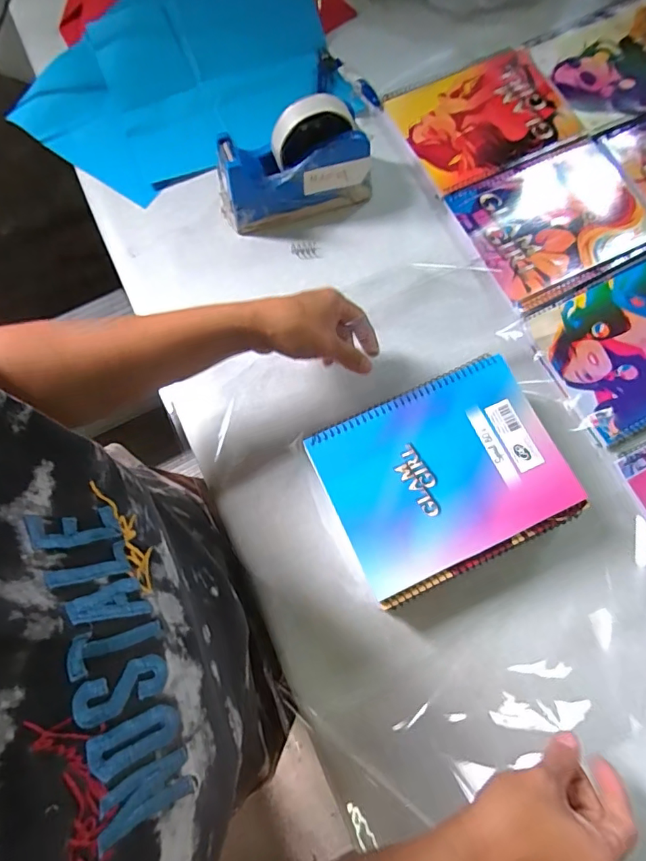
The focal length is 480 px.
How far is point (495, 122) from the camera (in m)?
0.570
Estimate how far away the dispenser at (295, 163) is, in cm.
50.0
